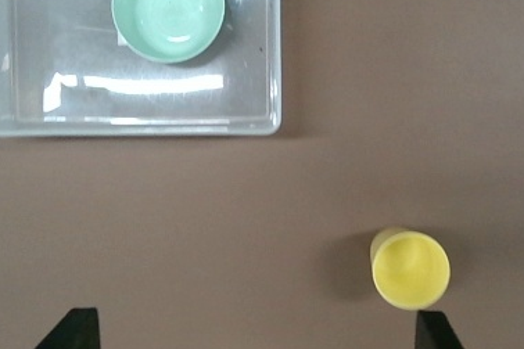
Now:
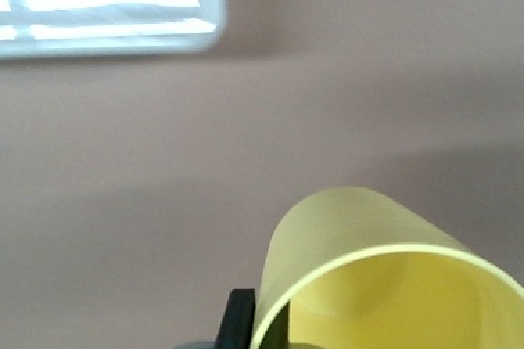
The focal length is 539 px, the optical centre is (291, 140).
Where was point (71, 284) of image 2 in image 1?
[179, 269]
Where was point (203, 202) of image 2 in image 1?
[259, 221]
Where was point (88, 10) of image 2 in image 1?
[201, 112]
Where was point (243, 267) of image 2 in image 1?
[281, 260]
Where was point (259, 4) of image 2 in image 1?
[295, 111]
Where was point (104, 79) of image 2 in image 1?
[208, 149]
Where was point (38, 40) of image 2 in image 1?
[173, 127]
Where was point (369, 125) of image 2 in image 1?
[355, 178]
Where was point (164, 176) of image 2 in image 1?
[238, 205]
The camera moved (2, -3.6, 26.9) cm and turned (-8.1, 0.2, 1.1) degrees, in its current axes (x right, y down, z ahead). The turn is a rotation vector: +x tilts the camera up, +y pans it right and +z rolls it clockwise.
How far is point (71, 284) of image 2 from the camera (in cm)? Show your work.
Match in image 1: (179, 269)
Lens distortion: small
Corrected for the turn = (179, 269) rotated by (8.1, -0.2, -1.1) degrees = (181, 193)
Shift in x = 181 − 71 = 110 px
Pixels from centre = 181 − 291 = -110 px
Depth = (focal length × move right − pixels from centre × move ahead) ÷ shift = (539 × 2 − (-110) × 26.9) ÷ 110 = (1078 − (-2959)) ÷ 110 = 4037 ÷ 110 = 36.7 cm
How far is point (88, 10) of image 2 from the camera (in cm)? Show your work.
Match in image 1: (201, 112)
Lens distortion: small
Corrected for the turn = (201, 112) rotated by (8.1, -0.2, -1.1) degrees = (196, 36)
Shift in x = 196 − 88 = 108 px
Pixels from centre = 196 − 291 = -95 px
Depth = (focal length × move right − pixels from centre × move ahead) ÷ shift = (539 × 2 − (-95) × 26.9) ÷ 108 = (1078 − (-2555.5)) ÷ 108 = 3633.5 ÷ 108 = 33.6 cm
